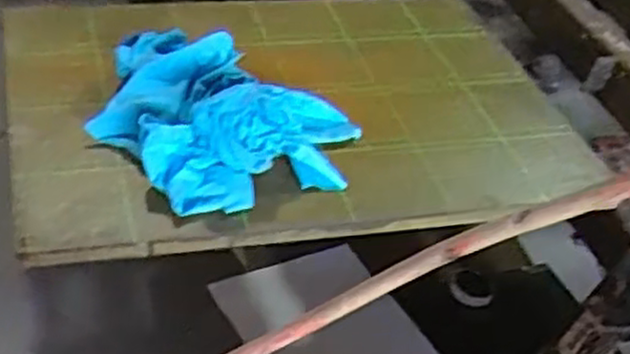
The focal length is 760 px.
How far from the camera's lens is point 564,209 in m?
0.302

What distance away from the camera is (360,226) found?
2.299ft

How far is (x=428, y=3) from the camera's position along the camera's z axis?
1.009 m

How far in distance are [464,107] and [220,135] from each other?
314mm

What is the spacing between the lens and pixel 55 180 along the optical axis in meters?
0.676

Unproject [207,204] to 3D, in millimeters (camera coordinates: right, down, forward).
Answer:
(-98, 25, 675)

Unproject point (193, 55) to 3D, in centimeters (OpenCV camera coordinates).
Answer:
(-11.8, -11.5, 72.4)

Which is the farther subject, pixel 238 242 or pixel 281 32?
pixel 281 32

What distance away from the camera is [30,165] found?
682 mm

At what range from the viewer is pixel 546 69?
1.033 m

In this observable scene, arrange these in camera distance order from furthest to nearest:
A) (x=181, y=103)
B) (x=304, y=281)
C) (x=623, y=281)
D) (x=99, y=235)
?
(x=304, y=281) → (x=623, y=281) → (x=181, y=103) → (x=99, y=235)

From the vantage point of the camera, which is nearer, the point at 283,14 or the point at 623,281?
the point at 623,281

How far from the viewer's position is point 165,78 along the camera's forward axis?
725mm

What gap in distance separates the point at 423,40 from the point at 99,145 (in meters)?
0.433

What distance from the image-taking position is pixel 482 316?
1485 mm

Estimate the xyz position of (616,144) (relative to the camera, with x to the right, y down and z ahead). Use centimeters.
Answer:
(31.8, -3.3, 86.9)

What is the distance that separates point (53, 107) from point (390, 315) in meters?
0.846

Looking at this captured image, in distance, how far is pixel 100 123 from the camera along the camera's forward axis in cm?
71.8

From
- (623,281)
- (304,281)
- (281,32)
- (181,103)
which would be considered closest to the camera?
(181,103)

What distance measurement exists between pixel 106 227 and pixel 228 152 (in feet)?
0.426

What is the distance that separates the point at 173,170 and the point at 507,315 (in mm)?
973

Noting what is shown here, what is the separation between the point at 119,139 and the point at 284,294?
2.780 ft

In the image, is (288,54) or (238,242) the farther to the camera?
(288,54)
